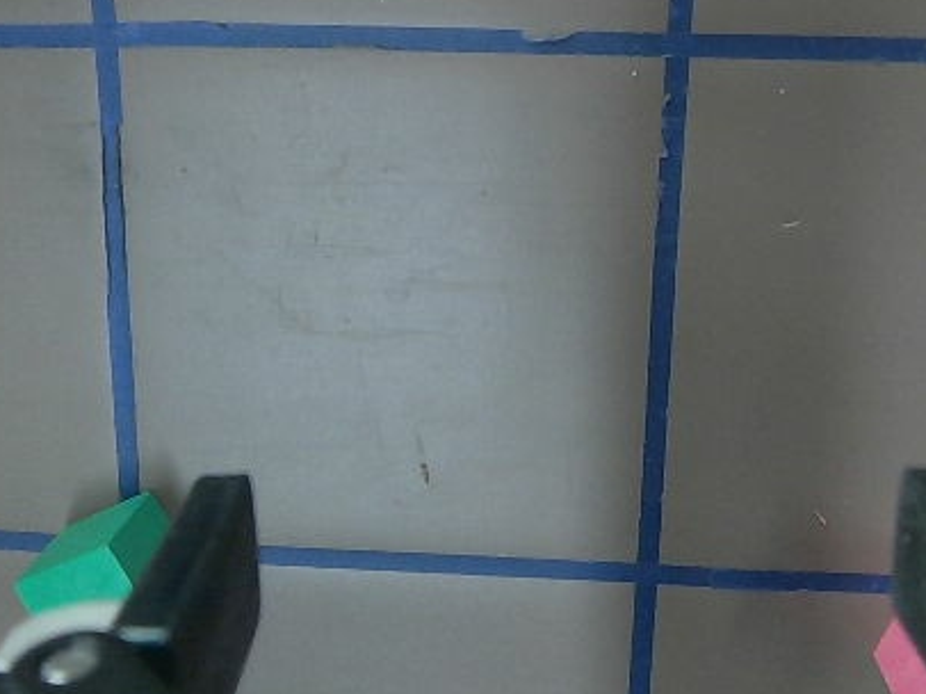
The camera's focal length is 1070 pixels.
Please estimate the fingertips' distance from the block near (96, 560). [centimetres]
35.6 cm.
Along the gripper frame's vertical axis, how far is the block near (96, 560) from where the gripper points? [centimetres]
15.6 cm down.
